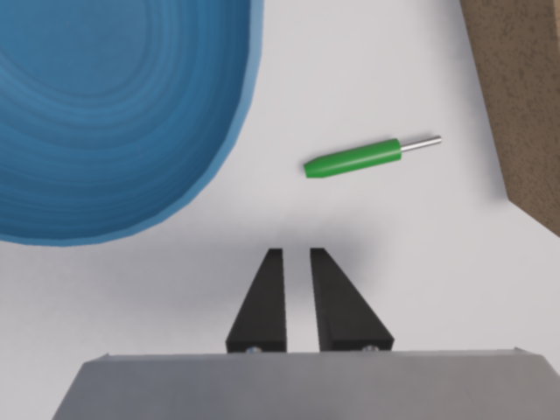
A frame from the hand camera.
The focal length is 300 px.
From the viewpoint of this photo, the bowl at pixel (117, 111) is 121 mm away.
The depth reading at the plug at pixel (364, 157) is 128 mm.
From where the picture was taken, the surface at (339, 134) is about 132 mm away.
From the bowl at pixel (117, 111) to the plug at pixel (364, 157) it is 101 mm.
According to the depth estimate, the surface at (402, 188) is 147 mm from the camera.
